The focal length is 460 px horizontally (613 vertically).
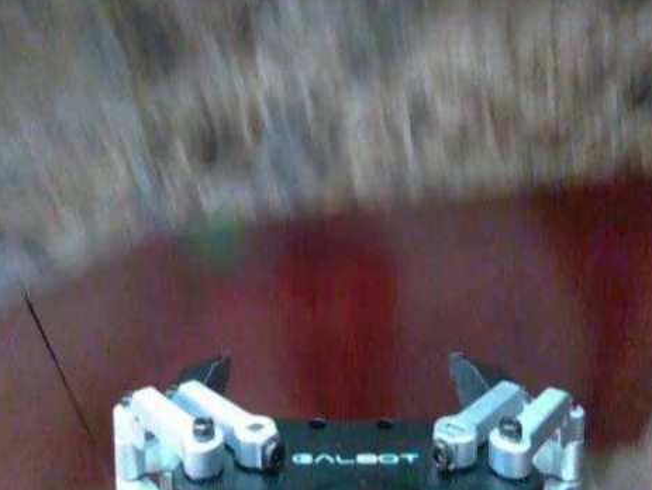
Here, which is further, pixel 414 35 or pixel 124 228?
pixel 124 228

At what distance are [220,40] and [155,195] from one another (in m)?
0.134

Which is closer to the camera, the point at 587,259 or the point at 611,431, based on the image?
the point at 587,259

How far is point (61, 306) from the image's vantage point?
49.2 centimetres

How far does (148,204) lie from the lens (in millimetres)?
418

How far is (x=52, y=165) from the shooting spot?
1.177 ft

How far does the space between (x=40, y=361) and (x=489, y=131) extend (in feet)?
1.749

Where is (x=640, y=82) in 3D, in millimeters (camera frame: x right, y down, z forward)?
(251, -98, 365)

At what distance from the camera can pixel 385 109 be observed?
0.373 metres

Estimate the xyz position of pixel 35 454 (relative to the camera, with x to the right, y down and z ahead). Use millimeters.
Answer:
(-401, 216, 626)

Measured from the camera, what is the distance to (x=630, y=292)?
504mm

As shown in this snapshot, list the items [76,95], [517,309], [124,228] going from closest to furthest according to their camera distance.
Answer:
[76,95], [124,228], [517,309]

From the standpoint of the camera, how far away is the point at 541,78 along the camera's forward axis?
14.25 inches

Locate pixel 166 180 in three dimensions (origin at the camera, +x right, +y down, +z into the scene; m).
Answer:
(-0.143, -0.043, 0.404)

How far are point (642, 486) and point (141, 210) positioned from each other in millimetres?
699

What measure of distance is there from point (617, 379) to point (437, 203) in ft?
1.130

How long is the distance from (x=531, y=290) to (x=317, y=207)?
0.251 meters

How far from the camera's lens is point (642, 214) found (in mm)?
447

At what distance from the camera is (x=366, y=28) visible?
1.114ft

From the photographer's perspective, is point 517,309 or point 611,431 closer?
point 517,309

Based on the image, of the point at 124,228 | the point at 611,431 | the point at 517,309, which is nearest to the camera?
the point at 124,228

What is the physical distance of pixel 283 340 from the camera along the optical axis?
0.532 meters

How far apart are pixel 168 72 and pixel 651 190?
0.440 metres
